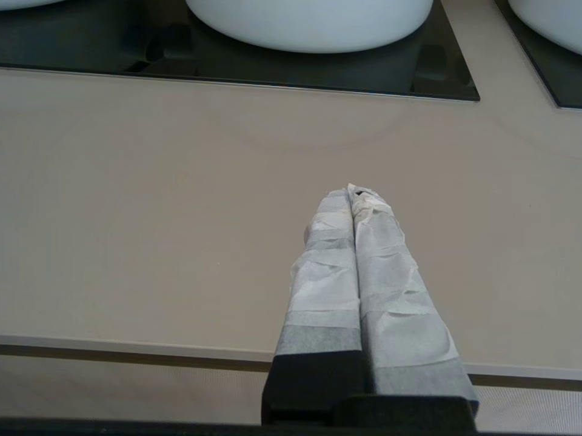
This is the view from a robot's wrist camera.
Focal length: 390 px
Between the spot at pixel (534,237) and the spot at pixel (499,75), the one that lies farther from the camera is the spot at pixel (499,75).
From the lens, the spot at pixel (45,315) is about 23.2 cm away.
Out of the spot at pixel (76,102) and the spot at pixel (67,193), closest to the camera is the spot at pixel (67,193).
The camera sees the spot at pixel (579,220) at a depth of 26.5 cm.
